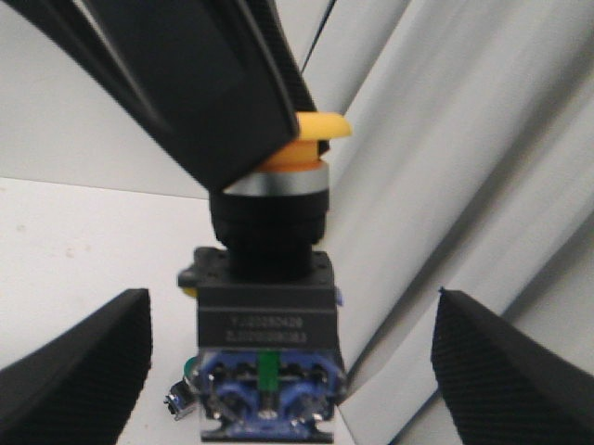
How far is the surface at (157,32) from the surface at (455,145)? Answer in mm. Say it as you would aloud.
Four hundred eighty-two millimetres
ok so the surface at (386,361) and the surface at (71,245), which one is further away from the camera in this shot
The surface at (71,245)
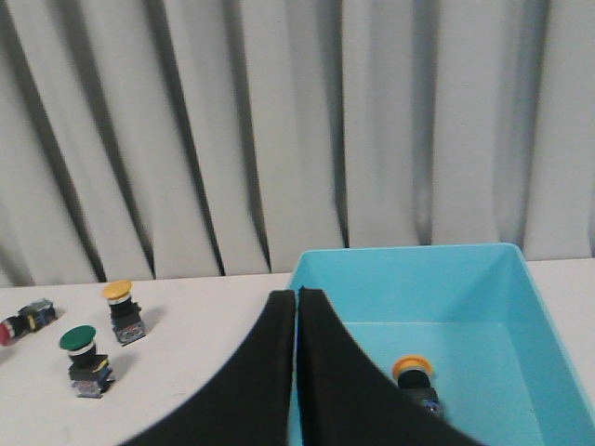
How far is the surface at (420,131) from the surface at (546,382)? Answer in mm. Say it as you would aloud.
Three hundred forty-five millimetres
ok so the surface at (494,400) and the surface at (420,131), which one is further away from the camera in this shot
The surface at (420,131)
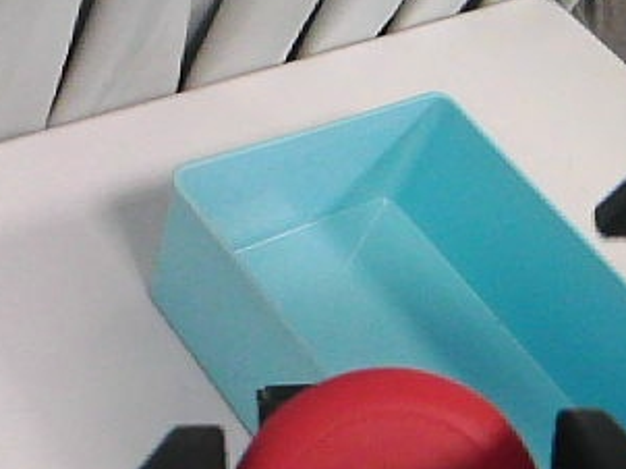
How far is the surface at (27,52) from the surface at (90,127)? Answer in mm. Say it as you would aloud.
One hundred two millimetres
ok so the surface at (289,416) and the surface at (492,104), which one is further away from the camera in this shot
The surface at (492,104)
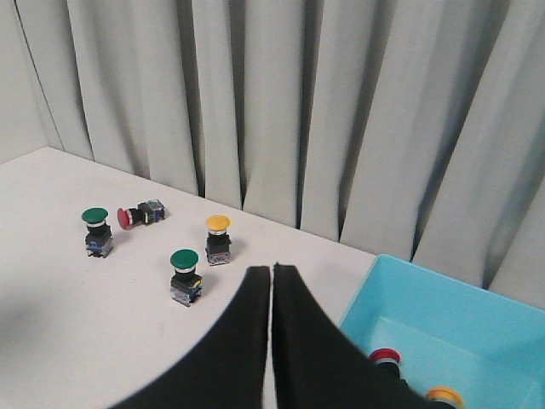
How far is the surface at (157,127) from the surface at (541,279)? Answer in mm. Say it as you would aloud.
Six hundred ninety-seven millimetres
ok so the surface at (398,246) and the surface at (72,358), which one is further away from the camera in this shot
The surface at (398,246)
